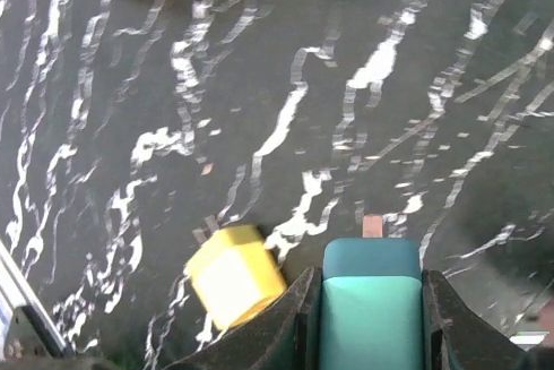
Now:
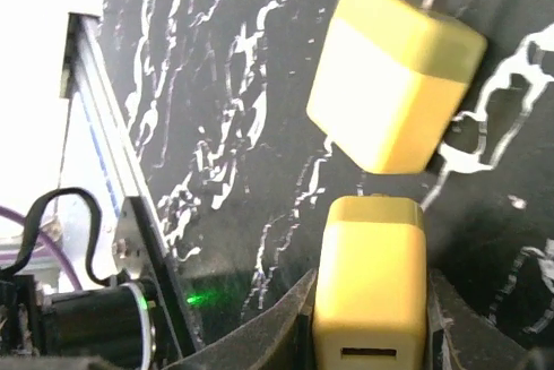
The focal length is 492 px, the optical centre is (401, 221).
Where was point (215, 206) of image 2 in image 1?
[107, 310]
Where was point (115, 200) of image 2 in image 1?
[0, 309]
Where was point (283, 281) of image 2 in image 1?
[167, 356]
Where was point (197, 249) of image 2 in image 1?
[95, 341]
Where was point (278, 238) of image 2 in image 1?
[160, 329]
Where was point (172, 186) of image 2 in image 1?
[65, 296]
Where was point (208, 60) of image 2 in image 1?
[89, 209]
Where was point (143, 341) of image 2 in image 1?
out of view
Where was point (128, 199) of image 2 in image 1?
[18, 308]
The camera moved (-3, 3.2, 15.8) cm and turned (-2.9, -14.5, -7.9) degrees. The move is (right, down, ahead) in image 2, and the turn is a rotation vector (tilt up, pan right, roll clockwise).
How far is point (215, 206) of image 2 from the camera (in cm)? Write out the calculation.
Same point in image 1: (107, 310)
Lens distortion: small
With the camera's turn undone = (107, 310) rotated by (2.9, 14.5, 7.9) degrees = (251, 248)
Parallax in y = 248 - 206 = 42 px
Pixels from centre = 248 - 221 = 27 px
Depth = (focal length * move down - pixels from centre * move ahead) / parallax = (492 * 3.2 - 27 * 15.8) / 42 = (1574.4 - 426.6) / 42 = 1147.8 / 42 = 27.3 cm
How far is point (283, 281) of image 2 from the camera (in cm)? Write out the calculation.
Same point in image 1: (167, 356)
Lens distortion: small
With the camera's turn undone = (167, 356) rotated by (2.9, 14.5, 7.9) degrees = (295, 297)
Parallax in y = 297 - 281 = 16 px
Pixels from centre = 297 - 221 = 76 px
Depth = (focal length * move down - pixels from centre * move ahead) / parallax = (492 * 3.2 - 76 * 15.8) / 16 = (1574.4 - 1200.8) / 16 = 373.6 / 16 = 23.4 cm
